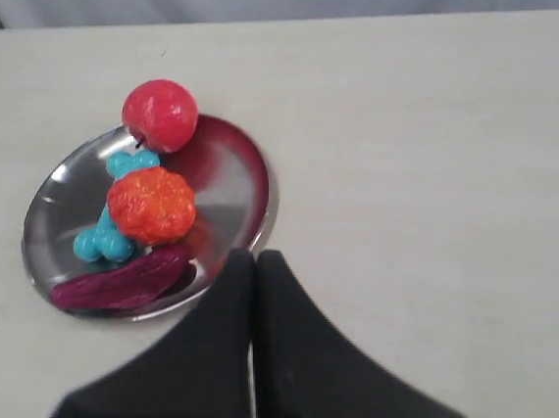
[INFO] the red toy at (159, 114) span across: 7.6cm
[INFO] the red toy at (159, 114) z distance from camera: 49.7cm
